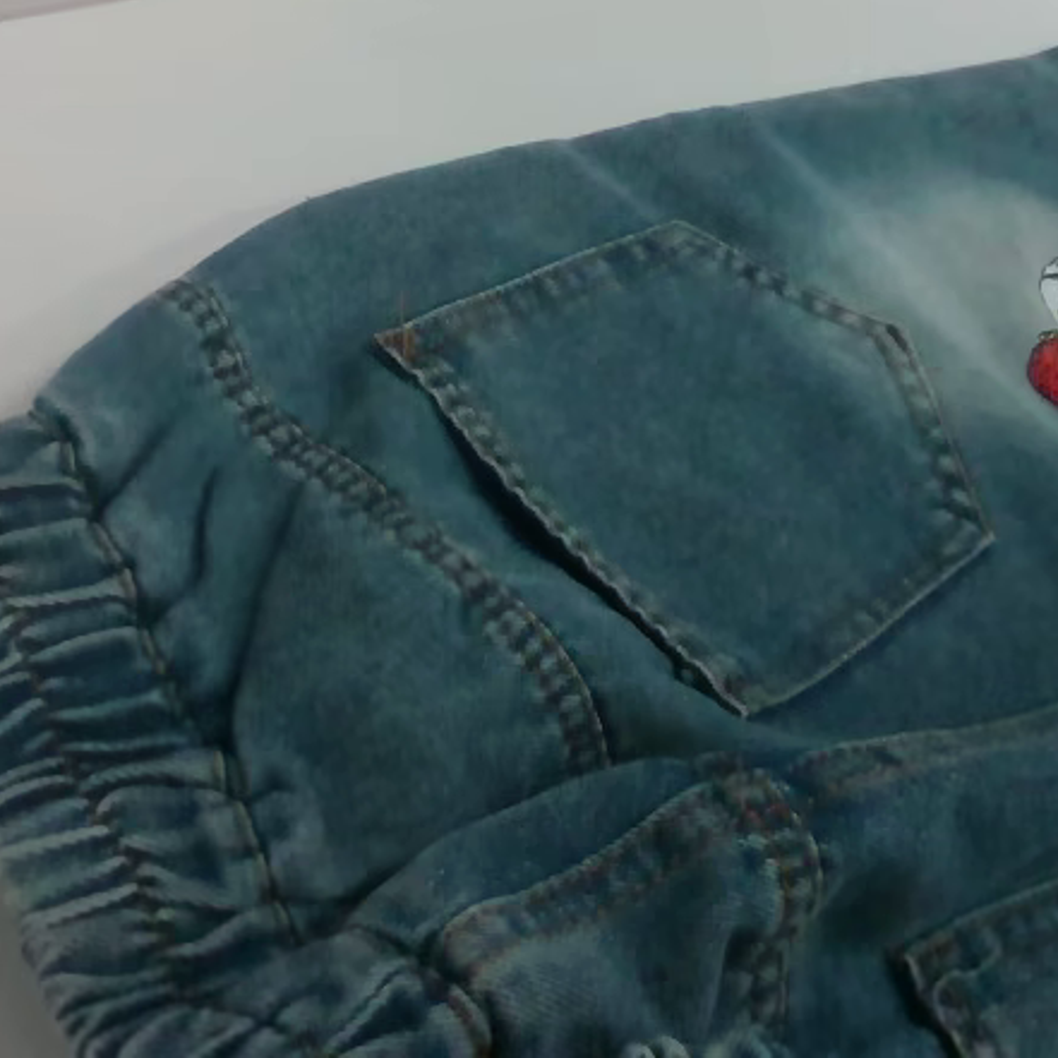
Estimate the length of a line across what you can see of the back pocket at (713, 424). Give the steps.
True size ≈ 13.4 cm
Edge pixels: (565, 260), (894, 623)
Size in pixels = √((894 − 565)² + (623 − 260)²) = 490 px
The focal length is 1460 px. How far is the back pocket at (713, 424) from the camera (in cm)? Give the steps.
Depth = focal length × true size / size in pixels = 1460 × 13.4 / 490 = 39.9 cm
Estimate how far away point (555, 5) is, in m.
0.504
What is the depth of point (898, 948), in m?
0.307
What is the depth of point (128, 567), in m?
0.305
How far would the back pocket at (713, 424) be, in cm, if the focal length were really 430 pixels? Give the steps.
Depth = focal length × true size / size in pixels = 430 × 13.4 / 490 = 11.8 cm
